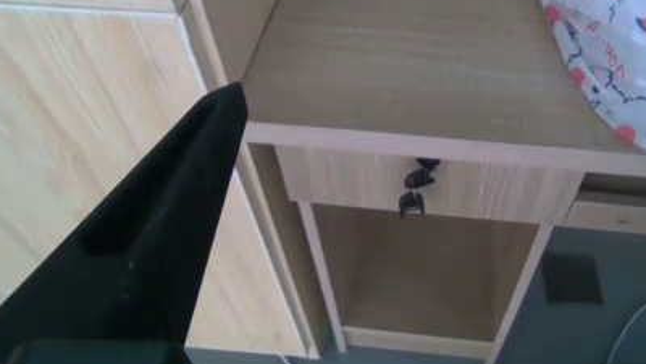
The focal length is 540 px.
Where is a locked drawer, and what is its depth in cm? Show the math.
Location: (333, 177)
Endpoints: (282, 174), (572, 198)
Size in pixels = sqrt((572 - 282)^2 + (198 - 174)^2) = 291 px
True size ≈ 28.1 cm
Depth = focal length * true size / size in pixels = 540 * 28.1 / 291 = 52.1 cm
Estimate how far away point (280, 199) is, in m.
0.612
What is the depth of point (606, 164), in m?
0.442
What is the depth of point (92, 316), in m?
0.071
